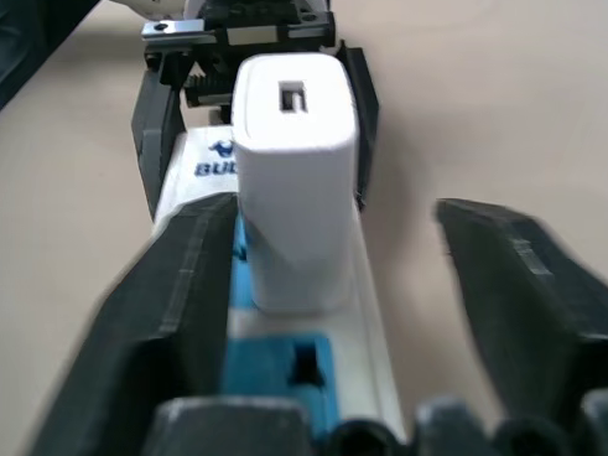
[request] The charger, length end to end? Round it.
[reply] approx. 6 centimeters
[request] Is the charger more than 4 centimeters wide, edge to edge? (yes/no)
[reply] no
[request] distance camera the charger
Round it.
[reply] approx. 10 centimeters
